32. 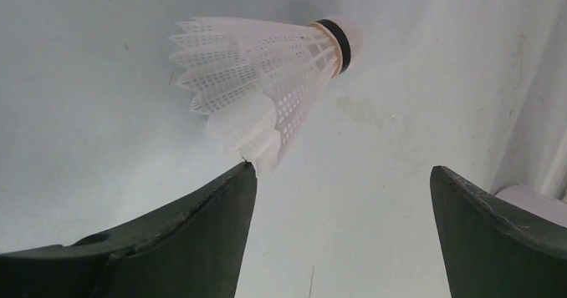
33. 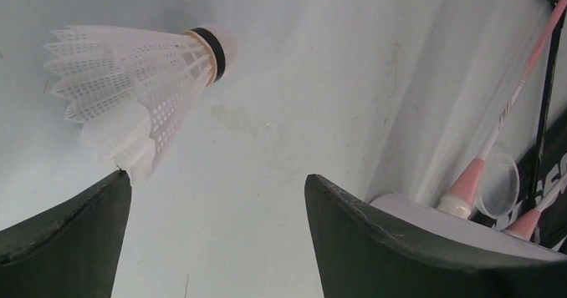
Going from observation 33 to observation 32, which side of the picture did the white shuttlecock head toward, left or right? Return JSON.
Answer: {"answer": "right"}
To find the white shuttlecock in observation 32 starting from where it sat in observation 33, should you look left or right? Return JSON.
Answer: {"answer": "right"}
